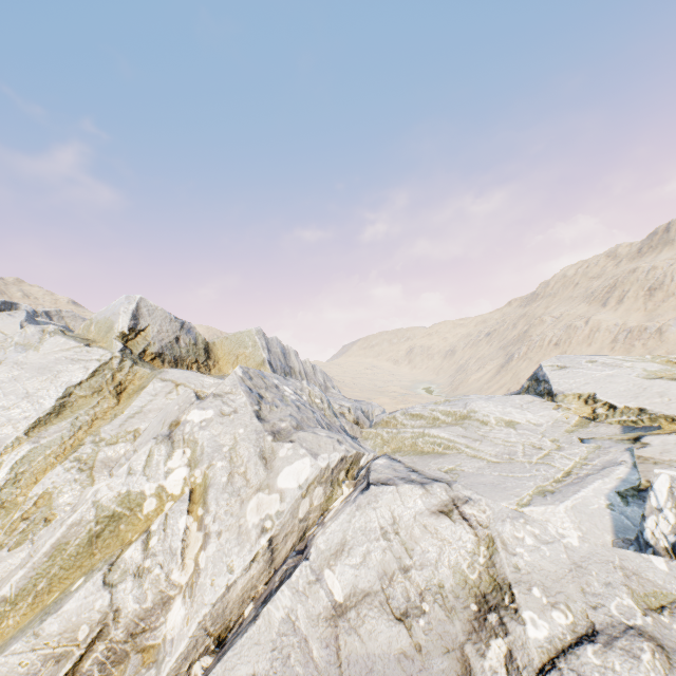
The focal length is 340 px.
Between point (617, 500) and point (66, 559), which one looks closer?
point (66, 559)

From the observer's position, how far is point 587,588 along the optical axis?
4.39m

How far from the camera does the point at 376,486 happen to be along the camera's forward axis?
6.10 meters

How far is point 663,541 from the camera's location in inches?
203

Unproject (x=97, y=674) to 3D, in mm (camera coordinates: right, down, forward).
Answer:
(-3913, 5478, 5504)

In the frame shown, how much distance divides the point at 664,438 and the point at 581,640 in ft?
25.3

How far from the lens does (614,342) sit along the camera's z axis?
184ft

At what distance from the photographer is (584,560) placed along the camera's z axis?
4.71m

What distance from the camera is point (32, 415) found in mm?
12078

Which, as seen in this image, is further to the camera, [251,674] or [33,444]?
[33,444]

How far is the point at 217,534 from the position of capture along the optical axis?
19.5ft

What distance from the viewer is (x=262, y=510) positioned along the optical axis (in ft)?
20.5

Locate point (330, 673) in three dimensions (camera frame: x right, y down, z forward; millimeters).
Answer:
(-106, 4480, 4516)

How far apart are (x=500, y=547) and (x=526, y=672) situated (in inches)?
53.0

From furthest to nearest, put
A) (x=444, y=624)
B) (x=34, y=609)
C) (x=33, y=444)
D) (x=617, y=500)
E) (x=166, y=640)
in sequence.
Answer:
(x=33, y=444), (x=617, y=500), (x=34, y=609), (x=166, y=640), (x=444, y=624)

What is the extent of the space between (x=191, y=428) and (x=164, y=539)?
8.61 ft

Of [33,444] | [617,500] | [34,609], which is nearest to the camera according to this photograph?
[34,609]

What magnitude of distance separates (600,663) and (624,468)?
6.17 metres

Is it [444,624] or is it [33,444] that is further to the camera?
[33,444]

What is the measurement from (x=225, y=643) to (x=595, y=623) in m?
5.46

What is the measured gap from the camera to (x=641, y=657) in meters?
3.70

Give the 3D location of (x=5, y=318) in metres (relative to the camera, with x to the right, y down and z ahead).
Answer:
(-19.73, -1.16, 20.08)

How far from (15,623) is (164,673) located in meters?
3.91
